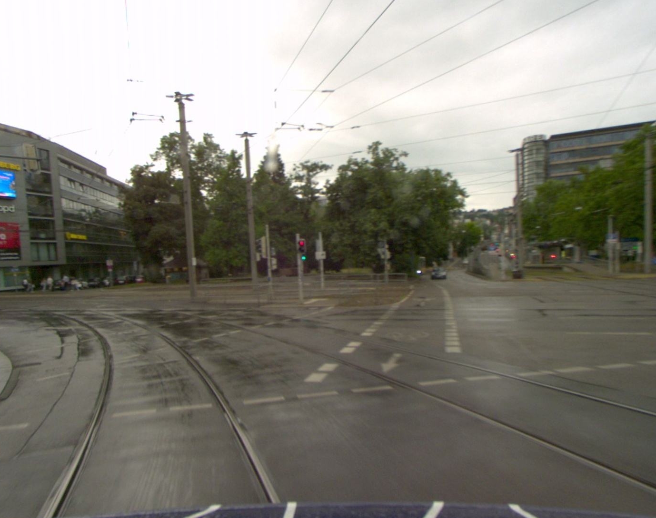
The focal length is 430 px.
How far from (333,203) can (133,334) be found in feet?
122

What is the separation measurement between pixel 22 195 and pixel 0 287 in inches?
575

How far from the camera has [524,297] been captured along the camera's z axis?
2115cm

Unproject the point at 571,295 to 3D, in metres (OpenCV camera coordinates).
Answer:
(11.28, 1.77, 21.35)

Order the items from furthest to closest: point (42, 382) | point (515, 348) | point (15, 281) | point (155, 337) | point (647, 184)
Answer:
1. point (15, 281)
2. point (647, 184)
3. point (155, 337)
4. point (515, 348)
5. point (42, 382)

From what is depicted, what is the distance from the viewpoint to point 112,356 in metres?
9.49

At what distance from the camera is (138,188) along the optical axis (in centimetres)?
4902

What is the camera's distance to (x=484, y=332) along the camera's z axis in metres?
11.1

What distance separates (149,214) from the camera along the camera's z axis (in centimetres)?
4617

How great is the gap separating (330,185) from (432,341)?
38467 mm

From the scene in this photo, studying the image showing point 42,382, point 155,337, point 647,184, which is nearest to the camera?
point 42,382

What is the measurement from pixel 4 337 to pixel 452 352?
46.4 ft

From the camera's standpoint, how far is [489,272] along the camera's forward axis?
155 ft

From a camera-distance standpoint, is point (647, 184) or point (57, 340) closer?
point (57, 340)

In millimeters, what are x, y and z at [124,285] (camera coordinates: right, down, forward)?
(-22979, 2947, 46663)

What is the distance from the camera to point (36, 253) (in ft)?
173

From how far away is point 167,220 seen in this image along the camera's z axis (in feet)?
167

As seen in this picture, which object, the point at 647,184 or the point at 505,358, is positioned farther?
the point at 647,184

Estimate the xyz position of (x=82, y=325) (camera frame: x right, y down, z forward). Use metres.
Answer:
(-9.56, 2.58, 15.88)

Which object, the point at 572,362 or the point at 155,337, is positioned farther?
the point at 155,337

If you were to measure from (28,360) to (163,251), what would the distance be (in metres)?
38.7

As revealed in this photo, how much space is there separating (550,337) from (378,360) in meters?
4.58

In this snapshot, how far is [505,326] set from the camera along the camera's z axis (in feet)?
40.7
